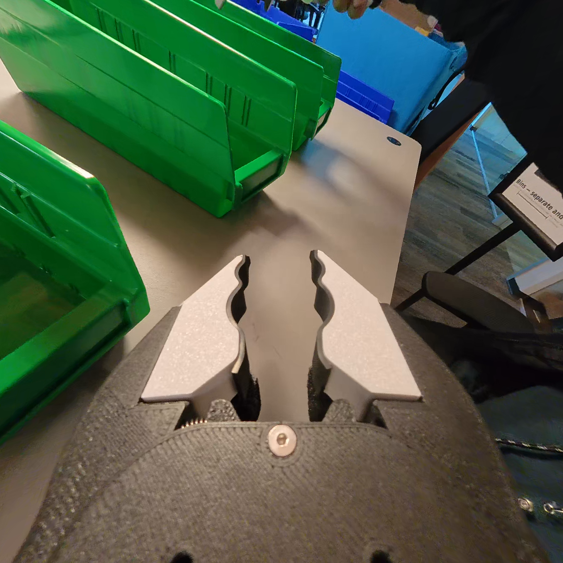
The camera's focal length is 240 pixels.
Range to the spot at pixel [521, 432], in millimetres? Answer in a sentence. Seen from the camera, the spot at pixel [521, 432] lies at a depth of 204 millimeters.
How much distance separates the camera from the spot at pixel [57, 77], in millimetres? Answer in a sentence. The camera sees the spot at pixel [57, 77] at a depth of 204 millimeters.
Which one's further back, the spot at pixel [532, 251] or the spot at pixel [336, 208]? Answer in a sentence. In terms of distance to the camera, between the spot at pixel [532, 251] and the spot at pixel [336, 208] the larger belongs to the spot at pixel [532, 251].
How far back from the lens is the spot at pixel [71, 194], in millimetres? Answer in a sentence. The depth of the spot at pixel [71, 194] is 92 millimeters.
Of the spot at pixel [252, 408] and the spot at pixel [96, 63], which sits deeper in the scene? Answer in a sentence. Looking at the spot at pixel [252, 408] and the spot at pixel [96, 63], the one further back is the spot at pixel [96, 63].
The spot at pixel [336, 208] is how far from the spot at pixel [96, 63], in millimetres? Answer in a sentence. In the real scene, the spot at pixel [96, 63] and the spot at pixel [336, 208] are separated by 253 millimeters, point to point.
